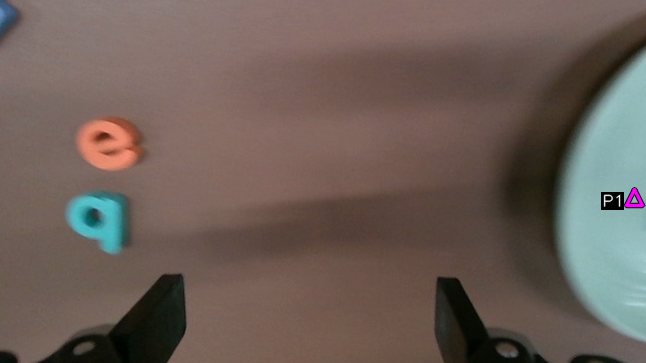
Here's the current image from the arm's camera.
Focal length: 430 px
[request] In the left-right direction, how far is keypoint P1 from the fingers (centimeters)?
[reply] 17.4 cm right
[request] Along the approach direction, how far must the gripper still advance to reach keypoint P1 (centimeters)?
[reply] 7.3 cm
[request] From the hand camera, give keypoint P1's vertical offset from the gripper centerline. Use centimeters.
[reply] 1.4 cm up
